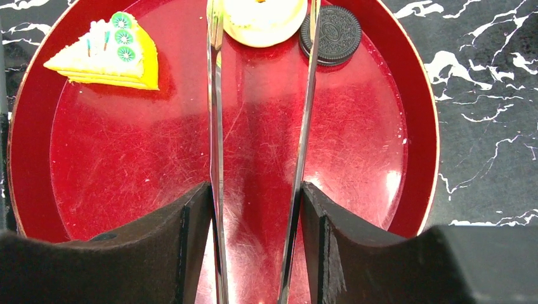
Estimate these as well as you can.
Question: For alignment with the yellow cake slice at pixel column 111, row 58, would you move the gripper left or right?
Answer: Left.

Question: Robot self-check: advance 14 cm in gripper direction; still short of the red tray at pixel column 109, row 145?
Answer: No.

Question: What advance is still needed to bring the fingertips level with the yellow cake slice at pixel column 111, row 58?
Answer: Around 8.8 cm.

